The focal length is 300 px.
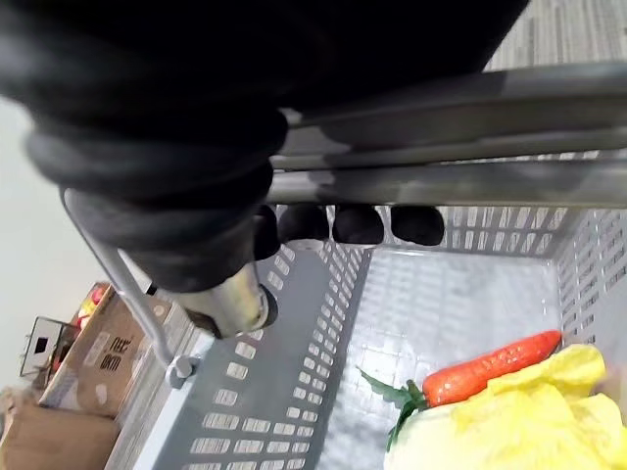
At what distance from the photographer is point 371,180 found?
8.3 centimetres

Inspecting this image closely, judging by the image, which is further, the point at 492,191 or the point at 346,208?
the point at 346,208

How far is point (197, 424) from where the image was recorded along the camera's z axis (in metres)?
0.168

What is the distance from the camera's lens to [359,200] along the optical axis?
8.8 centimetres

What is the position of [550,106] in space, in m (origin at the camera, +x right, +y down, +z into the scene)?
(0.048, -0.028, 0.057)

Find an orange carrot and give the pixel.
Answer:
[487,369]

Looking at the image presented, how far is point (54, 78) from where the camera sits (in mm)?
37

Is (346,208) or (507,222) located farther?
(507,222)

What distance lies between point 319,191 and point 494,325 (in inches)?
11.79

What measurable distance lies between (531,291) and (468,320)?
0.228 ft

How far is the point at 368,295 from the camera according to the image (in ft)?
1.192

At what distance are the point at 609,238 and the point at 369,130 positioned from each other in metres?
0.241

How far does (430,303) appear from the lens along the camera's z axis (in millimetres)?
335

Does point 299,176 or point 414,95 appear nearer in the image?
point 414,95

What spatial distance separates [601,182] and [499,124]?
0.088 feet

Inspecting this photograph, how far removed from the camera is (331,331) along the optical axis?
12.35 inches

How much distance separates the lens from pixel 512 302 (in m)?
0.307

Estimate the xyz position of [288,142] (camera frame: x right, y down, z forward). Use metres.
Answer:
(-0.005, -0.029, 0.082)
